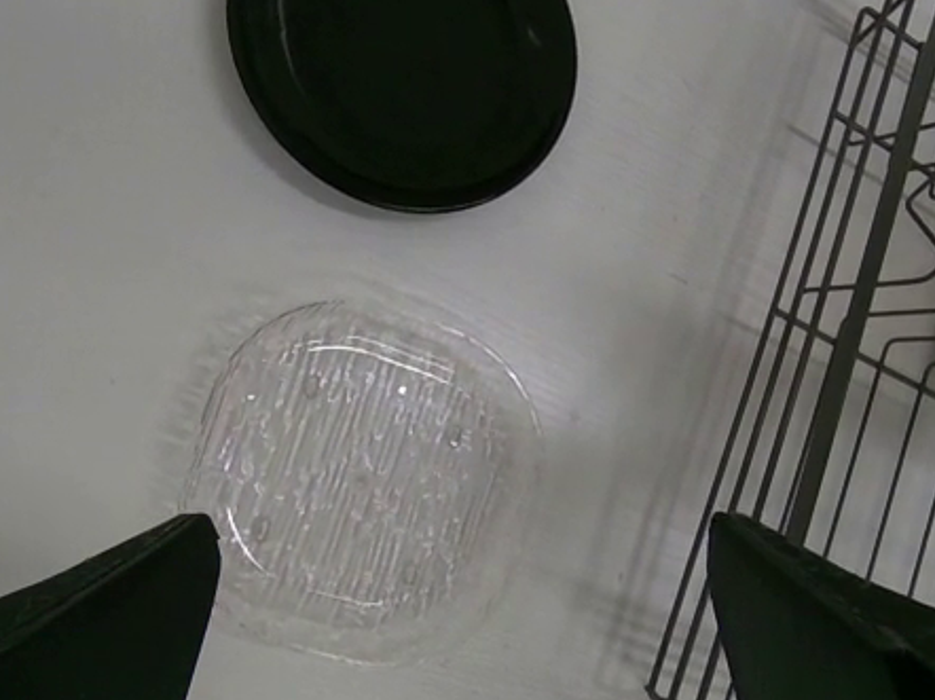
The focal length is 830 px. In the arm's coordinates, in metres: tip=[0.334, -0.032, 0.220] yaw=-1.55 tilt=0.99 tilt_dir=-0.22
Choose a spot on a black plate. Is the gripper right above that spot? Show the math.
Black plate: pixel (405, 49)
Spot straight below the gripper: (306, 509)
Gap right in the image ~ 0.037 m
Gap up in the image ~ 0.195 m
Image right, in the arm's axes = (cos(yaw), sin(yaw)) = (cos(-1.55), sin(-1.55)) = (0.021, -1.000)
Image up, in the arm's axes = (-sin(yaw), cos(yaw)) = (1.000, 0.021)
Move = gap right * image right + gap up * image up = 0.037 * (0.021, -1.000) + 0.195 * (1.000, 0.021) = (0.196, -0.033) m
New position = tip + move = (0.334, -0.032) + (0.196, -0.033) = (0.530, -0.065) m
Distance to move = sqrt(0.196**2 + (-0.033)**2) = 0.199 m
Lined up (within 0.02 m)? 0.199 >= 0.02, so no
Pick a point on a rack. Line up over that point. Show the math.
Rack: pixel (855, 451)
Spot straight below the gripper: (306, 509)
Gap right in the image ~ 0.281 m
Gap up in the image ~ 0.027 m
Image right, in the arm's axes = (cos(yaw), sin(yaw)) = (cos(-1.55), sin(-1.55)) = (0.021, -1.000)
Image up, in the arm's axes = (-sin(yaw), cos(yaw)) = (1.000, 0.021)
Move = gap right * image right + gap up * image up = 0.281 * (0.021, -1.000) + 0.027 * (1.000, 0.021) = (0.033, -0.280) m
New position = tip + move = (0.334, -0.032) + (0.033, -0.280) = (0.367, -0.312) m
Distance to move = sqrt(0.033**2 + (-0.280)**2) = 0.282 m
Lined up before moving (within 0.02 m)? 0.282 >= 0.02, so no
